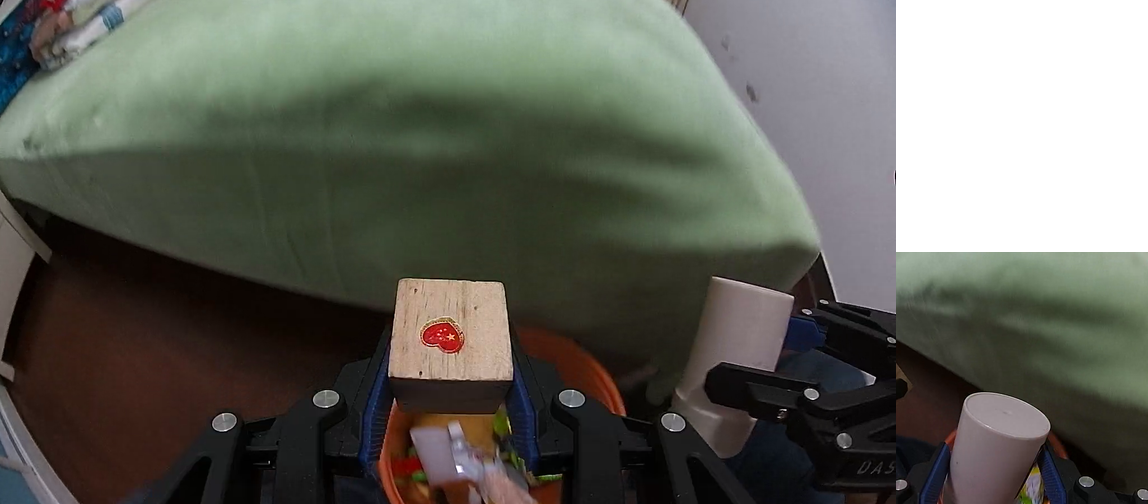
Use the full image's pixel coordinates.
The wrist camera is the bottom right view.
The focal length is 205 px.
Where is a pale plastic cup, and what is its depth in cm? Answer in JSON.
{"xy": [995, 456], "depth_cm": 9.1}
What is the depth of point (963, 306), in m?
0.219
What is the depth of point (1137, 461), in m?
0.185
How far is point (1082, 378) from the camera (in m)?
0.162
